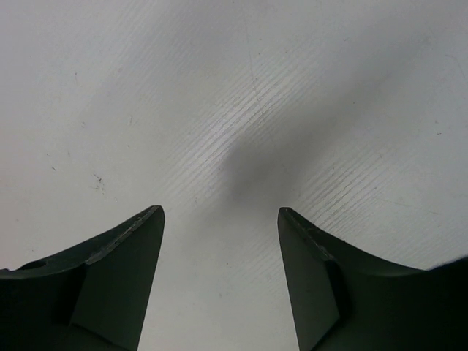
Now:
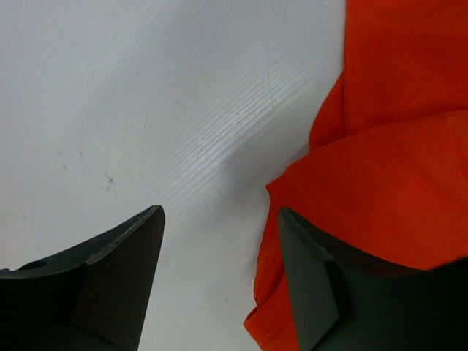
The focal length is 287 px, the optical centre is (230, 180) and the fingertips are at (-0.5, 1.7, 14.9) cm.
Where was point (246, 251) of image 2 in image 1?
[243, 248]
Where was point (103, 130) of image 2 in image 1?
[89, 129]
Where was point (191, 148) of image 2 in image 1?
[177, 144]
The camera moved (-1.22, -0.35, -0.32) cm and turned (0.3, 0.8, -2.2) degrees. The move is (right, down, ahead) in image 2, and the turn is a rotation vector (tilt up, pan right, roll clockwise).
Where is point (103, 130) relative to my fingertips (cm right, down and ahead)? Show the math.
In image 1: (89, 129)
Lens distortion: small
Corrected for the turn = (89, 129) rotated by (-0.3, -0.8, 2.2) degrees = (86, 125)
Shift in x = 86 - 103 = -17 px
Pixels from centre = 86 - 230 = -144 px
Depth = (focal length * move right - pixels from centre * move ahead) / shift = (287 * (-1.22) - (-144) * (-0.32)) / (-17) = (-350.14 - 46.08) / (-17) = -396.22 / (-17) = 23.3 cm
Right of the camera = (x - centre x) * depth / focal length = (103 - 230) * 23.3 / 287 = -10.3 cm
Down from the camera = (y - centre y) * depth / focal length = (130 - 180) * 23.3 / 287 = -4.1 cm
From the fingertips = (right, down, depth) - fingertips = (-10.3, -4.1, 23.3) - (-0.5, 1.7, 14.9) = (-9.8, -5.8, 8.4) cm
Between the fingers? no
